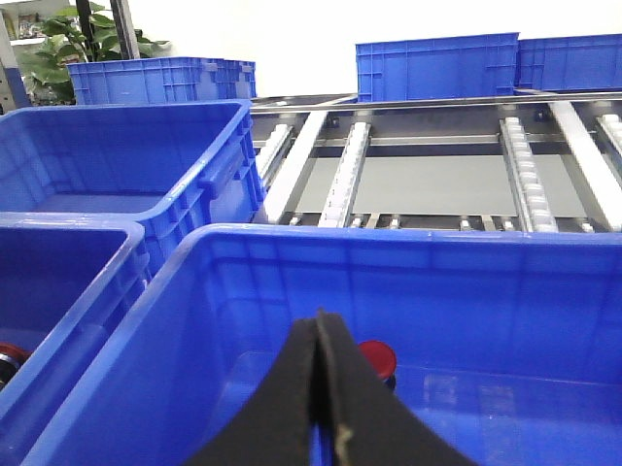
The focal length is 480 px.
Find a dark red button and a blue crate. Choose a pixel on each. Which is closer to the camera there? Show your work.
Dark red button: pixel (379, 353), depth ≈ 40.1 cm
Blue crate: pixel (473, 65), depth ≈ 132.1 cm
Compare the depths: 40.1 < 132.1
Closer: dark red button
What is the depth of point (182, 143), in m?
0.77
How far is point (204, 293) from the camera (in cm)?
44.0
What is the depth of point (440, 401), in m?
0.44
